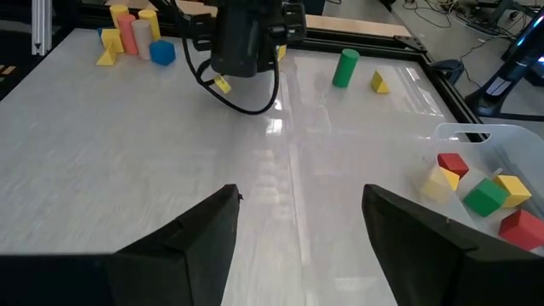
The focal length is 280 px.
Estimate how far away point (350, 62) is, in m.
0.479
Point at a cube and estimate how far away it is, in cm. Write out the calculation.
Position in the image: (486, 196)
Opposite edges: (473, 210), (498, 186)
Span in the image = √((498 - 473)² + (210 - 186)²) = 35 px
Physical span ≈ 4.2 cm
Distance = focal length · physical span / span in the image = 280 · 4.2 / 35 = 33.6 cm
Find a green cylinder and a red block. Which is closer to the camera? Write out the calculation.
Green cylinder: pixel (348, 60), depth ≈ 47.9 cm
Red block: pixel (450, 161), depth ≈ 36.4 cm
Depths: 36.4 < 47.9
Closer to the camera: red block
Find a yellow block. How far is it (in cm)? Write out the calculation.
Position in the image: (508, 182)
Opposite edges: (508, 175), (518, 204)
Span in the image = √((518 - 508)² + (204 - 175)²) = 31 px
Physical span ≈ 3.8 cm
Distance = focal length · physical span / span in the image = 280 · 3.8 / 31 = 34.3 cm
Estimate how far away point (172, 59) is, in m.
0.501
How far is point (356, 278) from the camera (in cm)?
28.8
